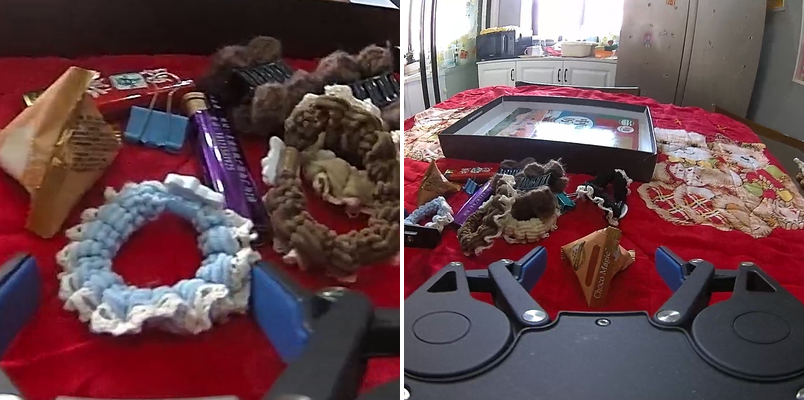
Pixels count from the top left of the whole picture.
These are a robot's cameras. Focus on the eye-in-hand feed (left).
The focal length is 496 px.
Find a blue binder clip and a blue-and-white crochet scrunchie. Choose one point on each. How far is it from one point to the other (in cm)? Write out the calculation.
Blue binder clip: at (153, 123), depth ~ 21.9 cm
Blue-and-white crochet scrunchie: at (157, 256), depth ~ 17.5 cm
Offset in the image plane ~ 5.0 cm
Depth offset = 21.9 - 17.5 = 4.4 cm
Straight-line distance = sqrt(offset in the image plane**2 + depth offset**2) = sqrt(5.0**2 + 4.4**2) = 6.7 cm
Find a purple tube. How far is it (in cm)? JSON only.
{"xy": [230, 162], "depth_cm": 20.4}
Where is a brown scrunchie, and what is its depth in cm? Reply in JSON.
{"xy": [343, 182], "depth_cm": 19.7}
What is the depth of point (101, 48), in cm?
25.9
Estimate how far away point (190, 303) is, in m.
0.14
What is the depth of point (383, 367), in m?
0.15
